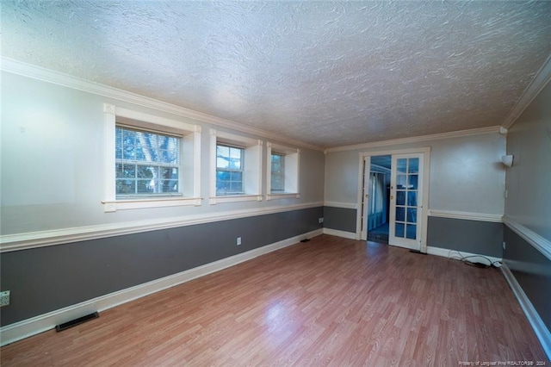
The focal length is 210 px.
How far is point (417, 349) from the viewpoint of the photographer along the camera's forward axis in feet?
5.76

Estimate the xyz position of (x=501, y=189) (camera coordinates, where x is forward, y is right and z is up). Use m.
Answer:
(3.51, 3.77, -0.09)

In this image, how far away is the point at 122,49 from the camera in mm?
1591

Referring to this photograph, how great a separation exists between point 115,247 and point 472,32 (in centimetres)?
358

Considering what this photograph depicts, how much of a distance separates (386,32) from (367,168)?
3993 millimetres

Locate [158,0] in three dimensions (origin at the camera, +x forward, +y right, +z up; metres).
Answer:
(1.15, -0.64, 1.00)

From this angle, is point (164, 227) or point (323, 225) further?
point (323, 225)

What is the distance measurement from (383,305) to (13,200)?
3.71 metres

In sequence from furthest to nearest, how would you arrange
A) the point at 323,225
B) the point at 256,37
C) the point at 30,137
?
the point at 323,225 > the point at 30,137 > the point at 256,37

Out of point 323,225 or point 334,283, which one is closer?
point 334,283

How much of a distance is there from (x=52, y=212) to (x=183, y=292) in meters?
1.57

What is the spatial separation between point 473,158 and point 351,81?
333cm

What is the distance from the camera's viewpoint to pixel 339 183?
17.8ft

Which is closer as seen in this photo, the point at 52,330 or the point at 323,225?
the point at 52,330

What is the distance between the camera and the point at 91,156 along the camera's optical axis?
85.2 inches

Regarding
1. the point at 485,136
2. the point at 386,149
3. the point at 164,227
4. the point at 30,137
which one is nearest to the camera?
the point at 30,137

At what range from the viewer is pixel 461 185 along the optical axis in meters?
3.85

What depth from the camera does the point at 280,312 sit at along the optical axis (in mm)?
2236

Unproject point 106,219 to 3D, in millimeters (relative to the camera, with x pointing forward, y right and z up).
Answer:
(2252, -1811, -382)

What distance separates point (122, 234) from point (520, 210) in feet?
15.5

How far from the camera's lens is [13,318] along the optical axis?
70.2 inches

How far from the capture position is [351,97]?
7.77ft

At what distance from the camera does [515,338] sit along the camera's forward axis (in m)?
1.88
